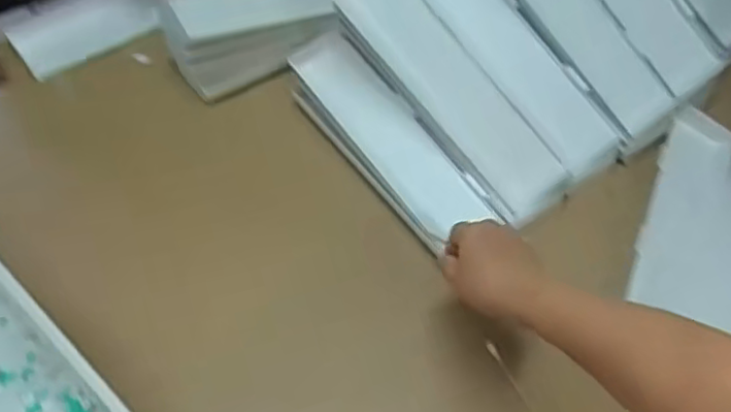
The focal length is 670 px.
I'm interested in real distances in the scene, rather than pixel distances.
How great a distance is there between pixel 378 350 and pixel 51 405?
0.30 m

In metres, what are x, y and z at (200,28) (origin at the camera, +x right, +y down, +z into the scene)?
(-0.192, -0.209, 0.828)

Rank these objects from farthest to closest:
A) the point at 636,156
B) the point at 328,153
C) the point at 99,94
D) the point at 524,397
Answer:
the point at 99,94, the point at 636,156, the point at 328,153, the point at 524,397

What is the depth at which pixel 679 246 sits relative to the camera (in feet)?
2.24

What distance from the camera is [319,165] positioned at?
655 millimetres

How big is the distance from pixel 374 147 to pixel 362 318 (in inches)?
8.09

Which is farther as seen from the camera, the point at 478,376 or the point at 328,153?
the point at 328,153

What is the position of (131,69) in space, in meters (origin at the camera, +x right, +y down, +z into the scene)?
(-0.288, -0.168, 0.878)

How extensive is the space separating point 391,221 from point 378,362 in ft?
0.44

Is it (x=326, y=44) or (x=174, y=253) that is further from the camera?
(x=326, y=44)

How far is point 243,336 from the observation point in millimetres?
612

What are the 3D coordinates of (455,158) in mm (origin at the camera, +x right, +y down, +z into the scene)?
(99, -52, 735)

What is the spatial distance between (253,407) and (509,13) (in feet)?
1.70

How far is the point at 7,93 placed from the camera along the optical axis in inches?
33.34

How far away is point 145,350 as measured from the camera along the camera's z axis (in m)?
0.60

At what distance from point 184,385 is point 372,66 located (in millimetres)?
407

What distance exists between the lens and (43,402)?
2.082 feet

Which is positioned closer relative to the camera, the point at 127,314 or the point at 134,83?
the point at 127,314

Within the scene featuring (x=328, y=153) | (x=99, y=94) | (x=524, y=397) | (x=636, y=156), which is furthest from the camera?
(x=99, y=94)

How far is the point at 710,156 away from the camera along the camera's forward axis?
0.76m

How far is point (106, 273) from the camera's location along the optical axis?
0.59 metres

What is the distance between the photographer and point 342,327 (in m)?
0.62

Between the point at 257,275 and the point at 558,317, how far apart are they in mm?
286
